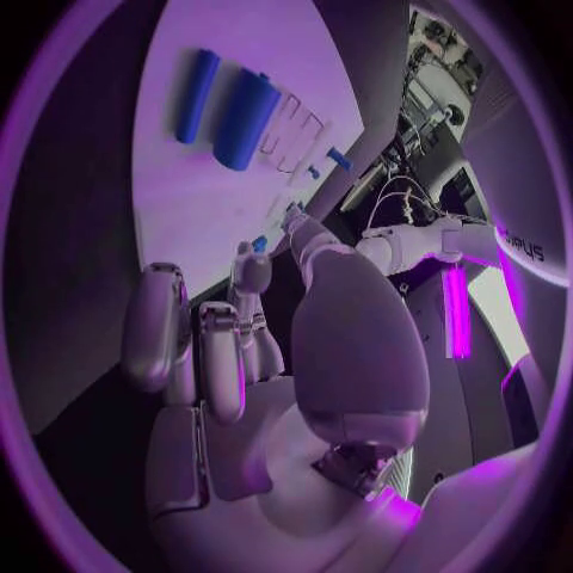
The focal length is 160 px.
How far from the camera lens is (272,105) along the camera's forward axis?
0.279 feet

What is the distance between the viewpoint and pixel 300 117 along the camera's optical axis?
128 mm

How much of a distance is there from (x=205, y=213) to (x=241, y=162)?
0.082 metres

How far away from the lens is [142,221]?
104mm

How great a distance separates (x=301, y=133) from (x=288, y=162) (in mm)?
35

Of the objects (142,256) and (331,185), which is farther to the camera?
(331,185)

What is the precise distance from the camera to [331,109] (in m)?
0.162

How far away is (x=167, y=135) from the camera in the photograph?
7.4cm

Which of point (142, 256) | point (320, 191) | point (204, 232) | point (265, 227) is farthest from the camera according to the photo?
point (320, 191)

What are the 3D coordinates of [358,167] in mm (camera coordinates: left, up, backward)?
(-278, 348, -490)

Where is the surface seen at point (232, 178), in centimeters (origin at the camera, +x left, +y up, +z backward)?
(5.5, 9.5, -15.8)

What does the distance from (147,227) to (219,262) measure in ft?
0.568

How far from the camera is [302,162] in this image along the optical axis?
226 mm

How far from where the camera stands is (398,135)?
1.862 feet

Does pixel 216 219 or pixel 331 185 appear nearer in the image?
pixel 216 219

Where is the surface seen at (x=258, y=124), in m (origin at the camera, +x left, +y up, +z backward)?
(0.017, 0.091, -0.091)

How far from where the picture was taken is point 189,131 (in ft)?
0.238

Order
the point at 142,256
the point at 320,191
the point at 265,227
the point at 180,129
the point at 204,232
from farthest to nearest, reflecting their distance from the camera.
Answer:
the point at 320,191
the point at 265,227
the point at 204,232
the point at 142,256
the point at 180,129

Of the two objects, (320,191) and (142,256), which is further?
(320,191)

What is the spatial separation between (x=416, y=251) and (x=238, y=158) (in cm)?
47.1

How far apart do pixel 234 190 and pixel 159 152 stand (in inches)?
4.09

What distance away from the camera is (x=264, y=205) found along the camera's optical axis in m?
0.258

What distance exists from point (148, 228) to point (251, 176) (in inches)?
4.89
